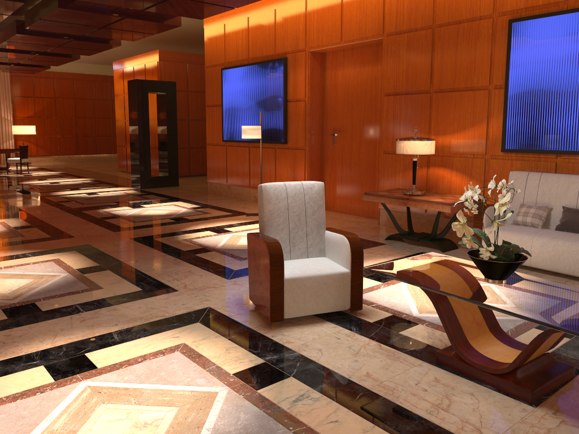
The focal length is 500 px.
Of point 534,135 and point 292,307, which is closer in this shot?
point 292,307

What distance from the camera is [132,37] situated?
10.5m

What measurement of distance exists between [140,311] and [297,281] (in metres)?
1.27

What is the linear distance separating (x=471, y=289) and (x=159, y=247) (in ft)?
13.2

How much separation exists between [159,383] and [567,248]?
3.78 m

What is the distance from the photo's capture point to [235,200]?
9.83 metres

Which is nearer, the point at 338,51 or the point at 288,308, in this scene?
the point at 288,308

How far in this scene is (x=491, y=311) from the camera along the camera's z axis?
3.19 m

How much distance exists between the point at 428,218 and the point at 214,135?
17.6 feet

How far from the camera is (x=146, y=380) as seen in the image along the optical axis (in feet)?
9.12

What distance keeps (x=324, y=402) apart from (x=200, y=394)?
65 centimetres

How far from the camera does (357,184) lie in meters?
8.00

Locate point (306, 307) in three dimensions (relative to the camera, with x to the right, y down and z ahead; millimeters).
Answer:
(123, 786, 3572)

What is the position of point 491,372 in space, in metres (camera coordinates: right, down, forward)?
(1.09, 0.95, 2.71)

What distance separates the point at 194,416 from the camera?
2.43 meters

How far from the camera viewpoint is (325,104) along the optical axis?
8392 millimetres

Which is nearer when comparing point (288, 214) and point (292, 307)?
point (292, 307)

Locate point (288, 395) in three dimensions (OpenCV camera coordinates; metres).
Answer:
(-0.01, 1.04, 2.62)

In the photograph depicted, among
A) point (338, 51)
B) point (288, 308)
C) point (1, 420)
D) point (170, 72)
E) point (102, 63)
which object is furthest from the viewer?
point (102, 63)

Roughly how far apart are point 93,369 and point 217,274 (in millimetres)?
1977

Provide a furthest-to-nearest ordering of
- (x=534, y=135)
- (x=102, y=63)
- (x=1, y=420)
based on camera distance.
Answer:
1. (x=102, y=63)
2. (x=534, y=135)
3. (x=1, y=420)

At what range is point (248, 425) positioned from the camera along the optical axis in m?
2.35

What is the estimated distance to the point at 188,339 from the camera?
3.31 m
